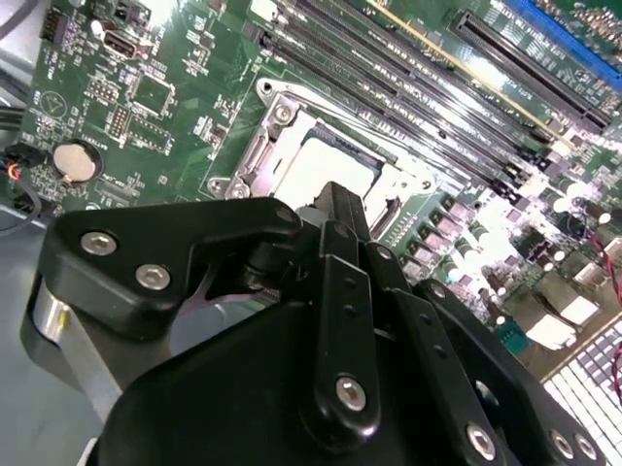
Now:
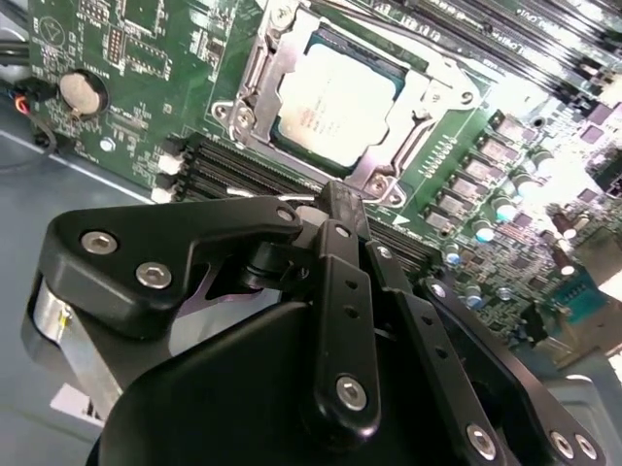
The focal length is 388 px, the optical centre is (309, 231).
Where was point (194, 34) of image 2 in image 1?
[200, 119]
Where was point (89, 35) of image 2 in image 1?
[94, 111]
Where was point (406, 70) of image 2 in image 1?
[382, 162]
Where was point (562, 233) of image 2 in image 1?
[495, 290]
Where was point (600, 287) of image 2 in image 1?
[526, 332]
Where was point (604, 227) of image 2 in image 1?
[524, 285]
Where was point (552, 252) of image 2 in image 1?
[487, 306]
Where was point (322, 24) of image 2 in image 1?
[317, 123]
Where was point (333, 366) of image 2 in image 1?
on the gripper
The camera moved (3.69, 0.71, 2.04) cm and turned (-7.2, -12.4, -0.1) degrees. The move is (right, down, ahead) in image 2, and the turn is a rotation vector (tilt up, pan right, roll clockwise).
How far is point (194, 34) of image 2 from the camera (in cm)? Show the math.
Same point in image 1: (200, 119)
Lens distortion: small
With the camera's turn undone = (200, 119) rotated by (7.2, 12.4, 0.1) degrees = (284, 69)
Disparity in x = 284 - 194 = 90 px
Pixels from centre = 284 - 309 = -25 px
Depth = (focal length * move right - pixels from centre * move ahead) / disparity = (388 * 3.69 - (-25) * 2.04) / 90 = (1431.72 - (-51)) / 90 = 1482.72 / 90 = 16.5 cm
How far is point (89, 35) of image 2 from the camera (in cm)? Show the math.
Same point in image 1: (94, 111)
Lens distortion: small
With the camera's turn undone = (94, 111) rotated by (7.2, 12.4, 0.1) degrees = (187, 68)
Disparity in x = 187 - 89 = 98 px
Pixels from centre = 187 - 309 = -122 px
Depth = (focal length * move right - pixels from centre * move ahead) / disparity = (388 * 3.69 - (-122) * 2.04) / 98 = (1431.72 - (-248.88)) / 98 = 1680.6 / 98 = 17.1 cm
